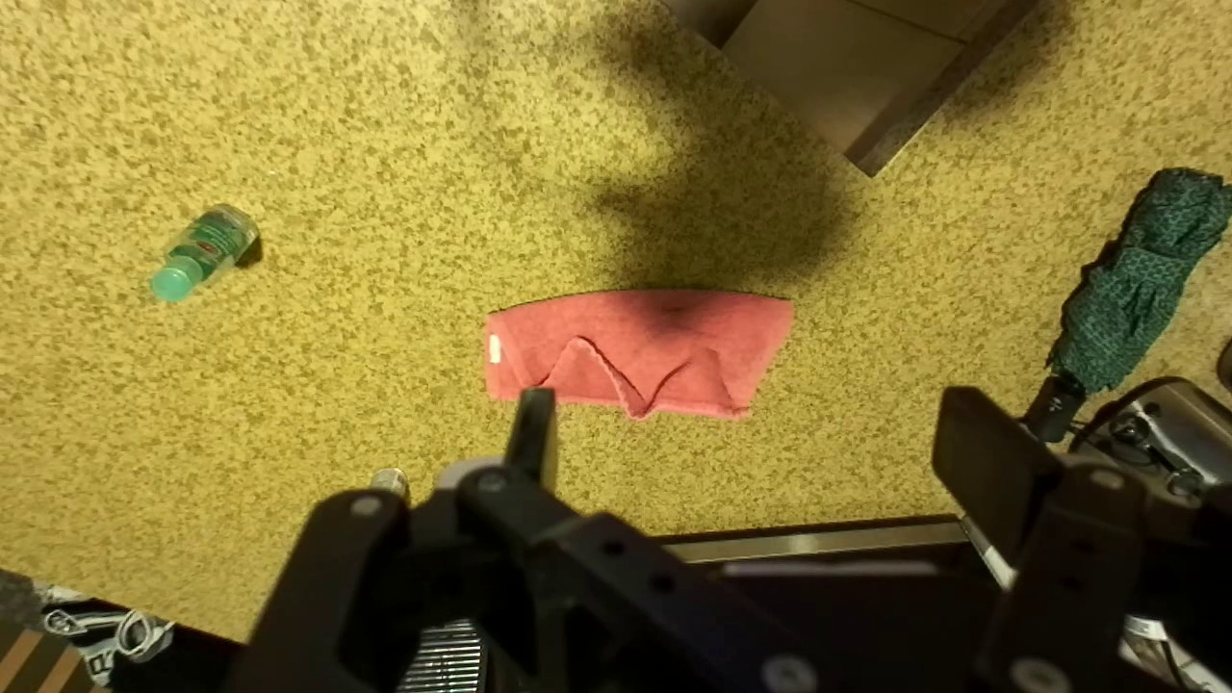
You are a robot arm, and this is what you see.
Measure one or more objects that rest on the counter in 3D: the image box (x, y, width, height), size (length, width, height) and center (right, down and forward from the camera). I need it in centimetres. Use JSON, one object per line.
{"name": "small green bottle", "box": [150, 204, 108, 98], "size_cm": [3.4, 3.2, 10.1], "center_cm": [-30.3, -7.1, 52.5]}
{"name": "red cloth", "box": [486, 290, 306, 129], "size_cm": [26.7, 11.8, 3.2], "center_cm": [1.9, 0.9, 64.1]}

